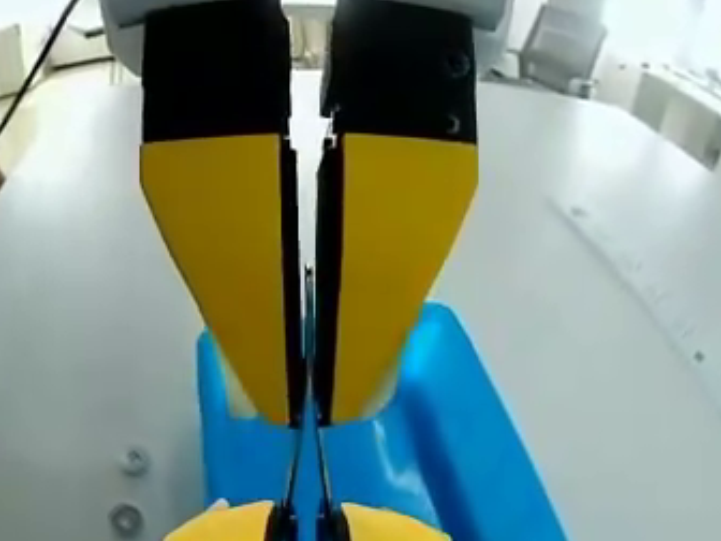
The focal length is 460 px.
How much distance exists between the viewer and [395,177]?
0.064m

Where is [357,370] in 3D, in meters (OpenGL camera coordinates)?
(0.000, -0.016, -0.071)

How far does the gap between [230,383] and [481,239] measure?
32.8cm

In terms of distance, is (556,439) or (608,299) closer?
(556,439)

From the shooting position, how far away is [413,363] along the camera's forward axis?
23.4 cm

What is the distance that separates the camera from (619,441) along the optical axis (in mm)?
226

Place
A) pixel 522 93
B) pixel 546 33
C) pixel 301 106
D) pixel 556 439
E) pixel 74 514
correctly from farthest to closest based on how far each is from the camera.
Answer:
pixel 546 33 → pixel 522 93 → pixel 301 106 → pixel 556 439 → pixel 74 514

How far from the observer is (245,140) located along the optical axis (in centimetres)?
6.0

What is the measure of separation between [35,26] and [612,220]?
452.2 cm

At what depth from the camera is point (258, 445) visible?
20.0cm

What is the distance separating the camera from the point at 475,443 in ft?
0.614

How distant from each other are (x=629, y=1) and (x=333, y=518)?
14.274 feet

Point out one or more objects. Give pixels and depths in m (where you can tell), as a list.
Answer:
- white power strip (649, 305): 0.334 m
- container (492, 499): 0.171 m
- thin metal tweezers (322, 473)

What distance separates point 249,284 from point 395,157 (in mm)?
28

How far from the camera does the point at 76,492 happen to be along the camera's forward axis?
0.164m

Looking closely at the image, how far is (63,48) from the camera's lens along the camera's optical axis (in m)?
3.245

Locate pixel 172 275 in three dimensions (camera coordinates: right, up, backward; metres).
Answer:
(-0.128, -0.003, -0.292)

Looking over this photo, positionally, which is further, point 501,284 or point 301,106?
point 301,106
